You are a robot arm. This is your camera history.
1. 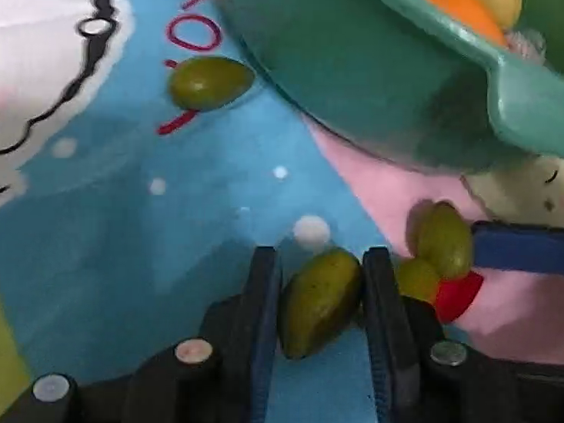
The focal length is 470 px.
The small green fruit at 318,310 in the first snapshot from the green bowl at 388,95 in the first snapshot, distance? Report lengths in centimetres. 6.5
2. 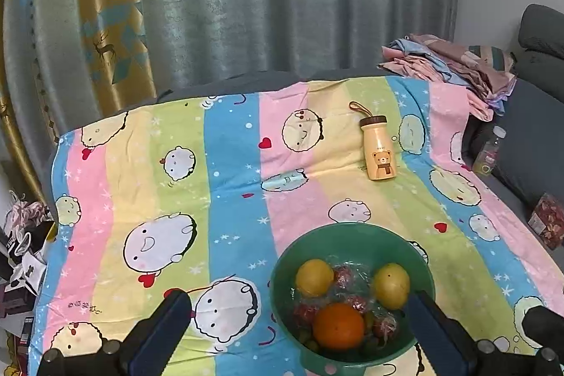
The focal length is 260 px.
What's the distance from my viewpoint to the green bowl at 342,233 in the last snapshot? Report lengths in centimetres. 37.0
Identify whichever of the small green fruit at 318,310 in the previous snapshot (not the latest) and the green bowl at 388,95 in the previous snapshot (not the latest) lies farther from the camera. green bowl
